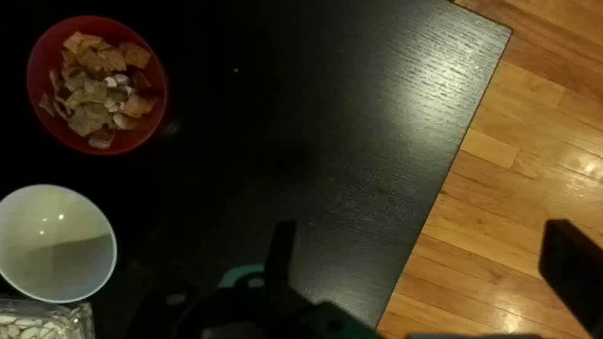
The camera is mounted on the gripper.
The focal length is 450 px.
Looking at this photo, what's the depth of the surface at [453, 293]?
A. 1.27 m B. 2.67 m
A
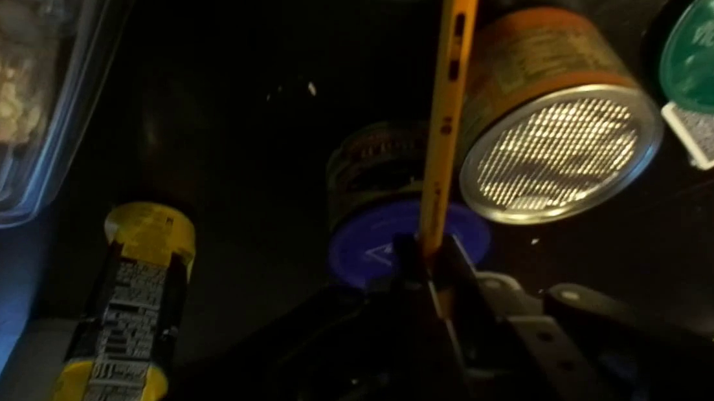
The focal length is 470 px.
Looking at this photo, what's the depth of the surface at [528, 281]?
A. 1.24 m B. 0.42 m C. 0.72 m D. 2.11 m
B
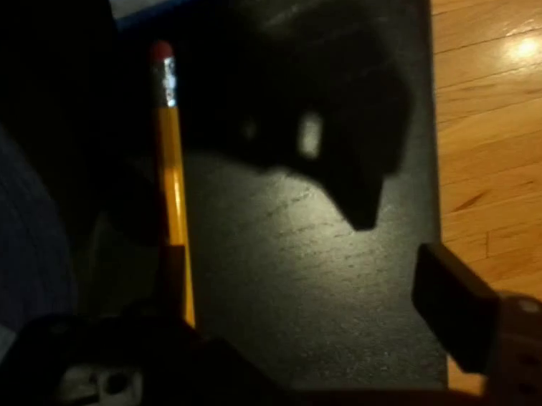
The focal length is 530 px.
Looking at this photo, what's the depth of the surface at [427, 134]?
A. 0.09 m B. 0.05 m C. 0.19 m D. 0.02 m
C
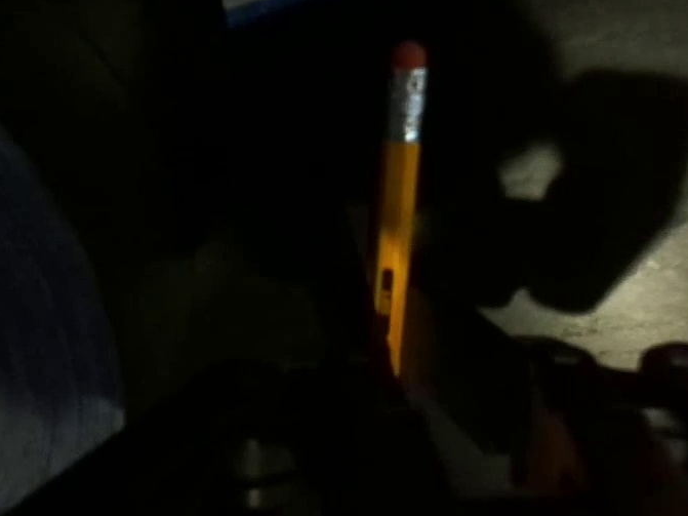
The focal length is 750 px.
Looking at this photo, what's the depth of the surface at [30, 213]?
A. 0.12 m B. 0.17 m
A
